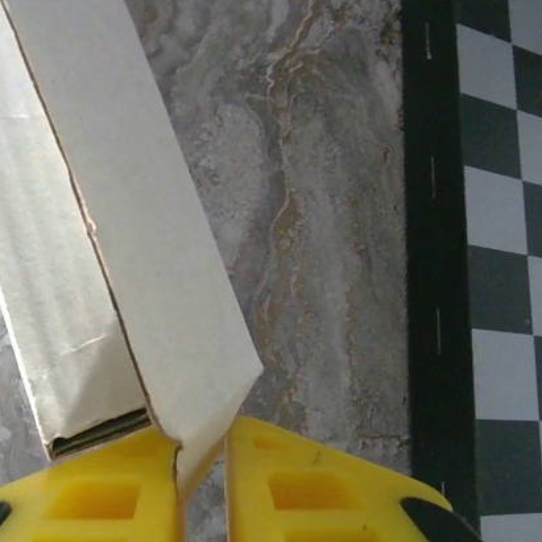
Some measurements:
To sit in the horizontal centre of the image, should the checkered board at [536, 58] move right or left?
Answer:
left
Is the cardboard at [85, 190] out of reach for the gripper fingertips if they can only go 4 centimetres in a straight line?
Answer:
Yep
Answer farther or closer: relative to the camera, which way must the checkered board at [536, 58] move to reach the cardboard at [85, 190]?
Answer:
closer
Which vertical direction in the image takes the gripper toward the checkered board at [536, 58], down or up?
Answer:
up
